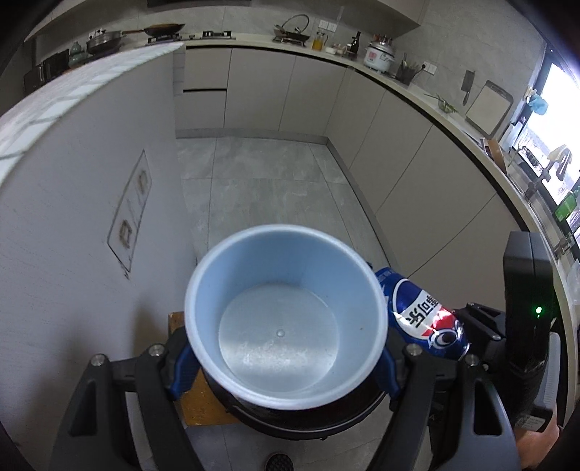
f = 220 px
(1) From the spot at 291,316, how far is the spot at 318,252, in cm?
Solution: 3.9
(2) does the spot at 266,68 exceed 59 cm in distance from the camera
Yes or no?
Solution: Yes
(3) Is the spot at 291,316 nearer the camera than the spot at 308,163, or is it the reverse?
Solution: spot at 291,316
(4) What's the straight distance from the spot at 285,179 over to the spot at 308,163, in cm?
Solution: 29.5
